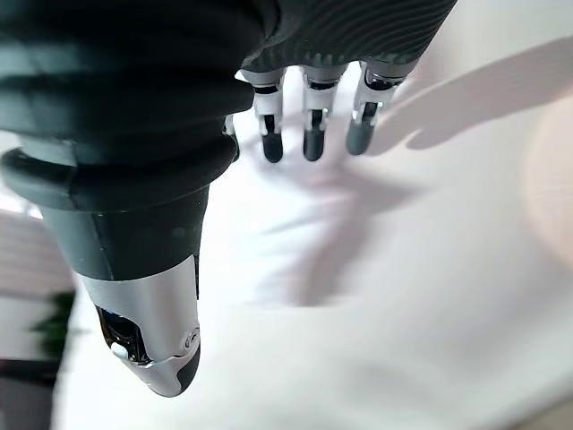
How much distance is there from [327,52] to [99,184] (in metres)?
0.07

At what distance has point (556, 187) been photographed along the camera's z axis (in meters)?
0.14

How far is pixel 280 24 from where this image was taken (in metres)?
0.07

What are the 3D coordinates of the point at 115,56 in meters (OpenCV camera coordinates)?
(-0.023, -0.024, 0.040)

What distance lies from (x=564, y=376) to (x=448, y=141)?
0.605 feet

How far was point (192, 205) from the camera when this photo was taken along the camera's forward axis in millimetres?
63

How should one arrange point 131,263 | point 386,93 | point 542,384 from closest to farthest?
point 131,263, point 386,93, point 542,384

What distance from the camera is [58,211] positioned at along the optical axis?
0.05m

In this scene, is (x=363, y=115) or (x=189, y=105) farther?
(x=363, y=115)

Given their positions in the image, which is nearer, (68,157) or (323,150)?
(68,157)

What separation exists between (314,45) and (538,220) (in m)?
0.15

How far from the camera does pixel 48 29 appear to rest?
37 mm

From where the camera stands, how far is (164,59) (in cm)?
4.4

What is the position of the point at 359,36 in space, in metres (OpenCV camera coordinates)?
(0.023, -0.053, 0.078)

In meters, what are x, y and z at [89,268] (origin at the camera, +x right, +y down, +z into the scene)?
(-0.040, 0.009, 0.061)

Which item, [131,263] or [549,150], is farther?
[549,150]

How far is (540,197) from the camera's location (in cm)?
14.3

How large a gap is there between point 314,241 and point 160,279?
14.1 cm

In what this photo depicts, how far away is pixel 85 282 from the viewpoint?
0.07 metres

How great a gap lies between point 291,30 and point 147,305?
7.7cm

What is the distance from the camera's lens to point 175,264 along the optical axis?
0.07 m

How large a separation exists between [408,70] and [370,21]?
47mm

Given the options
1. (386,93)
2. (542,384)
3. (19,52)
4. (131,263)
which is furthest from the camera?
(542,384)
